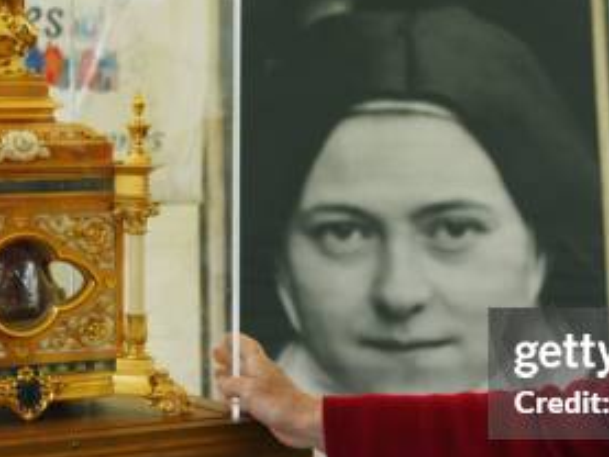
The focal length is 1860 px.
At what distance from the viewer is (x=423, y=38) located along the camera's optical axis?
4.73 metres

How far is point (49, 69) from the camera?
247 centimetres

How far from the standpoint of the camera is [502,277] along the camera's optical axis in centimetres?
475

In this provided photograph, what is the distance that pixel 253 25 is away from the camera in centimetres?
462

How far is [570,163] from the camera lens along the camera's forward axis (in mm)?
4823

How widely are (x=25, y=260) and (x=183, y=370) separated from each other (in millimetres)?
333

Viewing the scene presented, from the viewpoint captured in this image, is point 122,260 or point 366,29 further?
point 366,29

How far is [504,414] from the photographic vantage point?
243 centimetres

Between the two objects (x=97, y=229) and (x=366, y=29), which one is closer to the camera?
(x=97, y=229)

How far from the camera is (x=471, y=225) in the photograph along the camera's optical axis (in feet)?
15.6

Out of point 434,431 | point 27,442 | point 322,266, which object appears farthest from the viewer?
point 322,266

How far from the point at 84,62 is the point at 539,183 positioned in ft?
7.94

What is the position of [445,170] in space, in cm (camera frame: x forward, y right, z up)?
(473, 36, 15)

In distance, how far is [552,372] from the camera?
469 cm

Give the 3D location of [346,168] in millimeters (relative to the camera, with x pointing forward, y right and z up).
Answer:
(4686, 106, 153)

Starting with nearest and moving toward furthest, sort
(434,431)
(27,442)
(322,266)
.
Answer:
1. (27,442)
2. (434,431)
3. (322,266)

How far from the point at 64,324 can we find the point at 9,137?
0.23 m

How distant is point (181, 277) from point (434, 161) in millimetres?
2271

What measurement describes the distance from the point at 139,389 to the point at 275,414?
16cm

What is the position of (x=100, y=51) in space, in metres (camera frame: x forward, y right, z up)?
(2.54, -0.28, 0.24)

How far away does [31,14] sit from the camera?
2.44 m

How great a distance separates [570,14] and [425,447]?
266cm
